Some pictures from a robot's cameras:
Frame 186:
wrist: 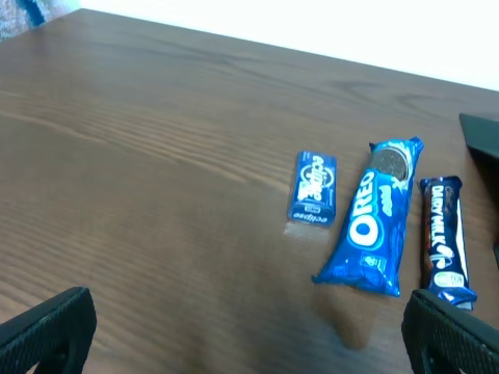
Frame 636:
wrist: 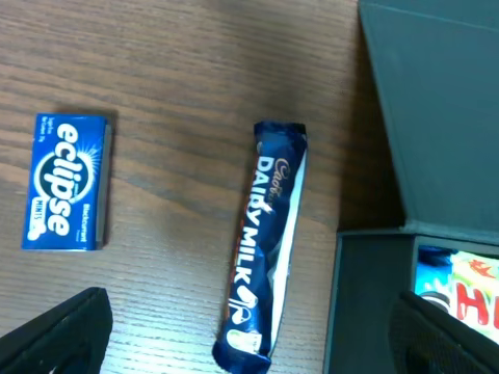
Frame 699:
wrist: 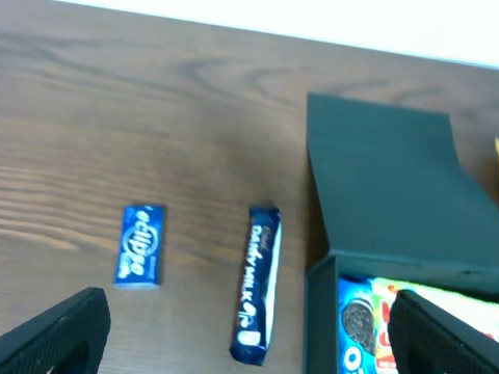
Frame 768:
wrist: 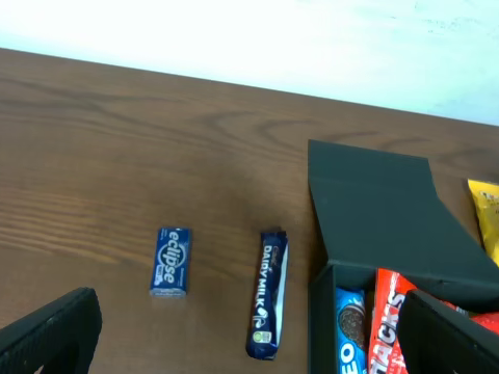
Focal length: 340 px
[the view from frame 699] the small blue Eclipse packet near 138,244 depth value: 0.32 meters.
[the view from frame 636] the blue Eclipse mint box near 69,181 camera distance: 0.18 meters.
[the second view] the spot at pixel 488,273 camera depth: 0.21 meters.
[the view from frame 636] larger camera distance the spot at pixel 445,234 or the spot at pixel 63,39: The spot at pixel 63,39.
